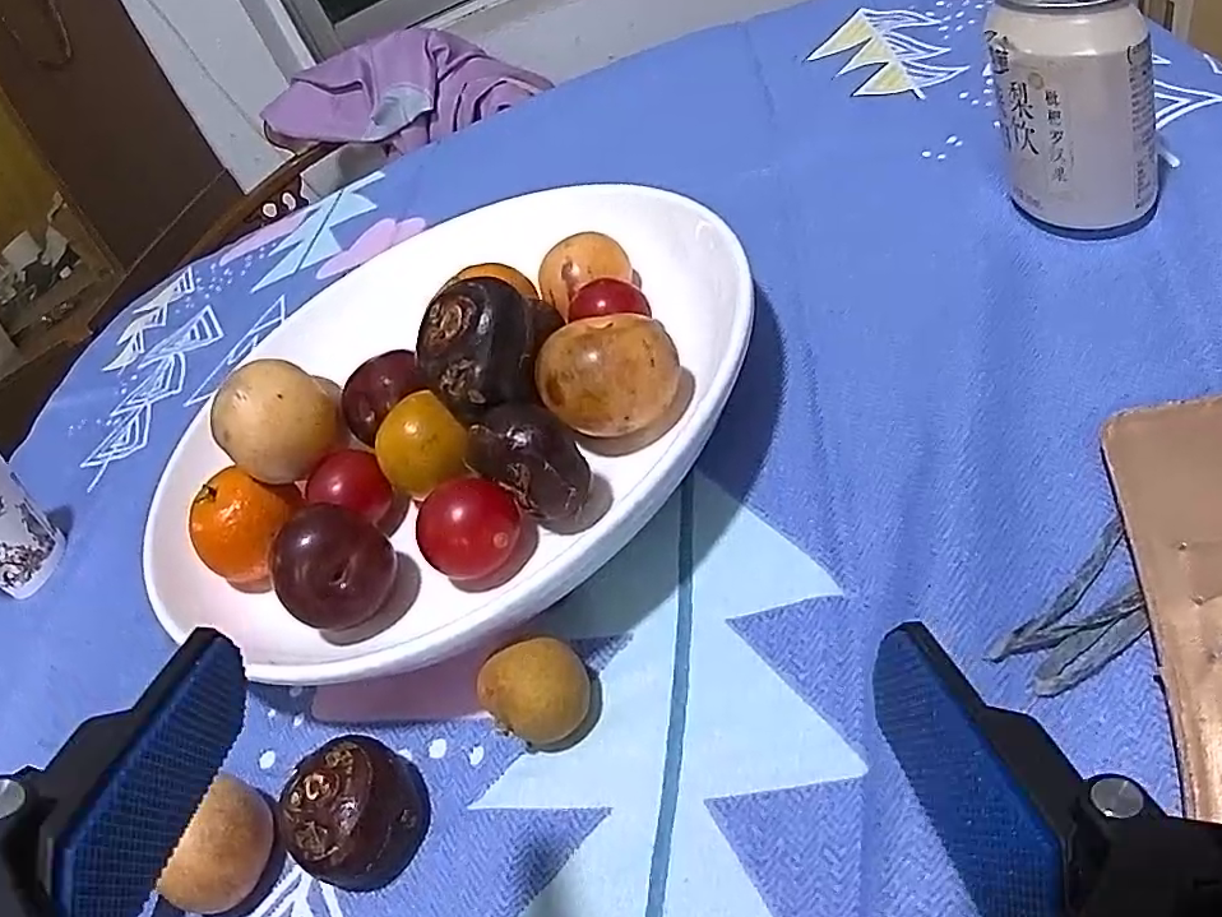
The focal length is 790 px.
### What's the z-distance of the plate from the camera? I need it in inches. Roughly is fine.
12 inches

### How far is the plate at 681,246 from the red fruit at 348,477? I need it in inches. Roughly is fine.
6 inches

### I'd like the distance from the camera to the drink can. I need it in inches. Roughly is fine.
8 inches

